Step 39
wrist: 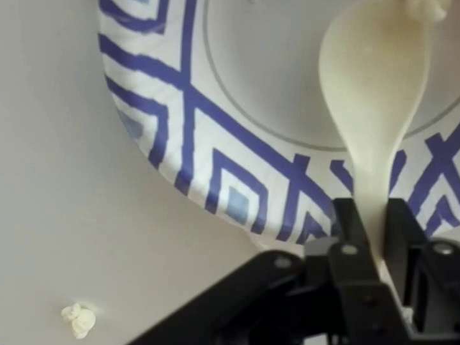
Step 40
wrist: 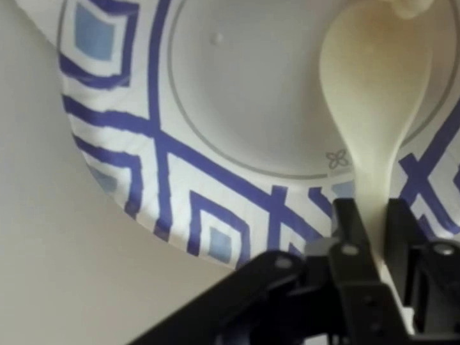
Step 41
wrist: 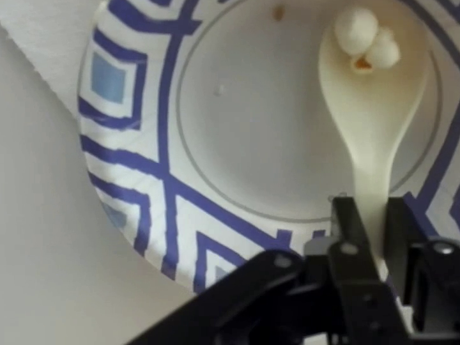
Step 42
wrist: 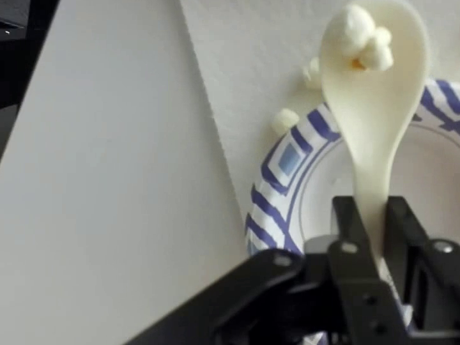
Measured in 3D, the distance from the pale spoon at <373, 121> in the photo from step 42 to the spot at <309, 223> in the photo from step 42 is 104 mm.
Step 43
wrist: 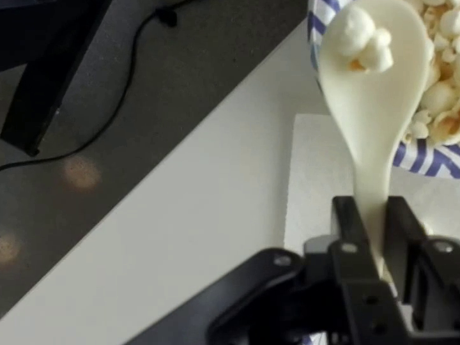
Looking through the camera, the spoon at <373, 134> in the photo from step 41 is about 160 mm away.
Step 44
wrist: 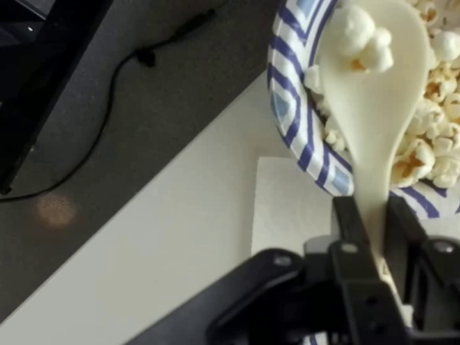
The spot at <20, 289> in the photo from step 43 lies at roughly 1374 mm from the camera.
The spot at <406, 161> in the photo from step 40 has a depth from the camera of 177 mm.
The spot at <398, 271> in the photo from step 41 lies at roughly 141 mm from the camera.
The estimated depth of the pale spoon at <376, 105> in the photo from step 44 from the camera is 157 mm.
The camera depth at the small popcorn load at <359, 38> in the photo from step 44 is 154 mm.
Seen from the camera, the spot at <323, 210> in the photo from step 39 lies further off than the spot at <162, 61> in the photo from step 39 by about 36 mm.
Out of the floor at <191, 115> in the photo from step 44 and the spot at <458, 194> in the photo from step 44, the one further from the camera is the floor at <191, 115> in the photo from step 44.
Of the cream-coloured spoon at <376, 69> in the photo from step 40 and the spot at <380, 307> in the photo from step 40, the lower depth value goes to the spot at <380, 307> in the photo from step 40.
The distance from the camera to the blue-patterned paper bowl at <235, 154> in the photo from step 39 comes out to 182 mm.
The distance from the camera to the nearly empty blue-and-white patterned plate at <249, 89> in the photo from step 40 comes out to 180 mm.
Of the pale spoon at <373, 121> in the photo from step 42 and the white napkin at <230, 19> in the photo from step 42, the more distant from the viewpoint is the white napkin.
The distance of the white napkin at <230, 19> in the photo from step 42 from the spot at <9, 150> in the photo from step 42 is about 137 mm.
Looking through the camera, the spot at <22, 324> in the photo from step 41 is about 254 mm away.
